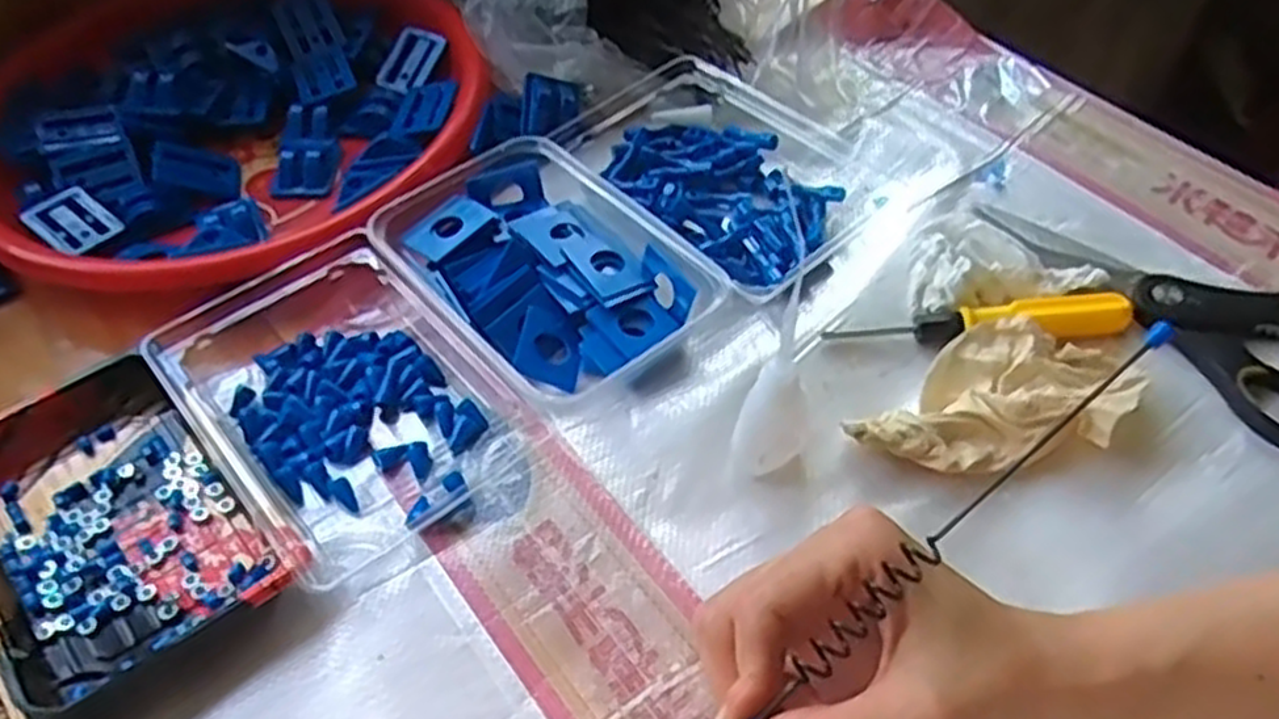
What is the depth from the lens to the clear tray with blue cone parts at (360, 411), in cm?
44.0
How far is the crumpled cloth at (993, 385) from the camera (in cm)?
41.4
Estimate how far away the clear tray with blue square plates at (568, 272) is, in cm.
47.0
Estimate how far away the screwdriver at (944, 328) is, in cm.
44.7
